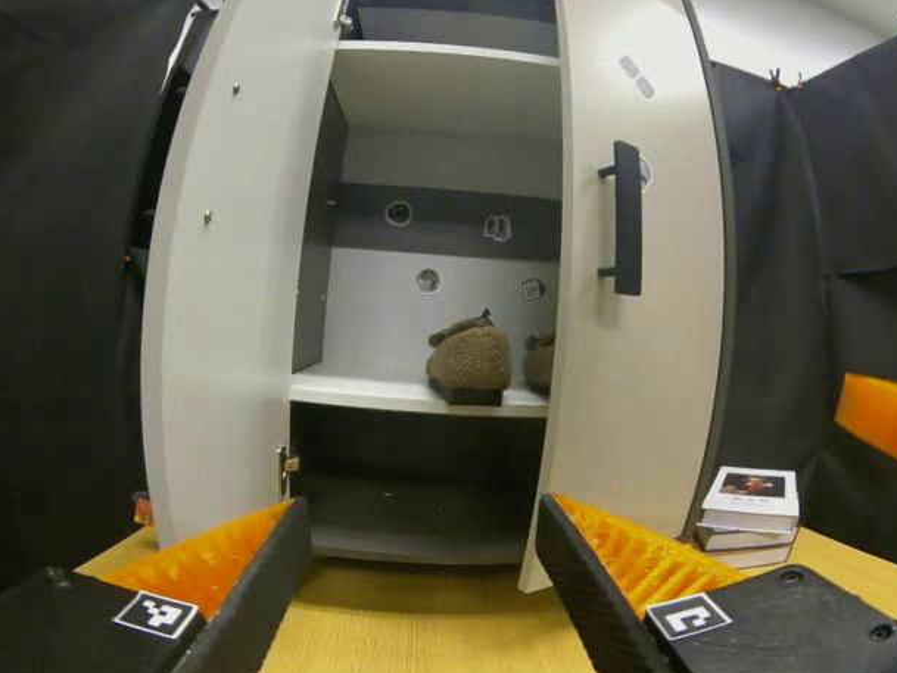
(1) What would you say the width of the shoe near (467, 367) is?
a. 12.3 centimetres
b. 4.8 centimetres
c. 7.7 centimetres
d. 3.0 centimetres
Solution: c
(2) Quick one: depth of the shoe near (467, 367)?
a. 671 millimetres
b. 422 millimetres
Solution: b
